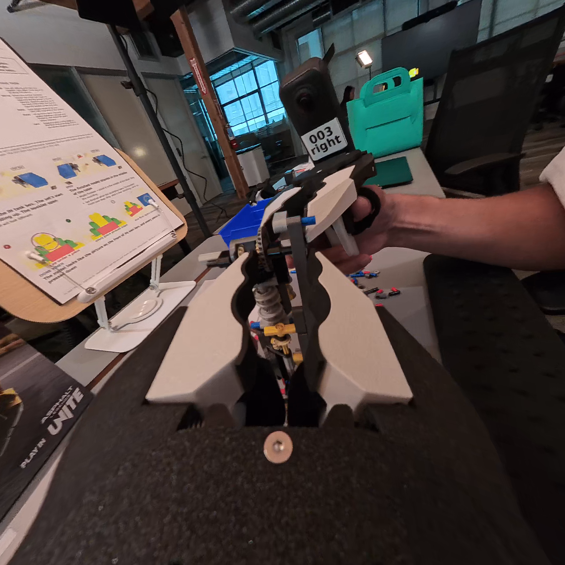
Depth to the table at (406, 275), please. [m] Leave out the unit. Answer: 0.394
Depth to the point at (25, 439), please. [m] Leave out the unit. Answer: 0.285
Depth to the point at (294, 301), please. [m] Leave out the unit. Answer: 0.436
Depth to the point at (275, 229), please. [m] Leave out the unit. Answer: 0.136
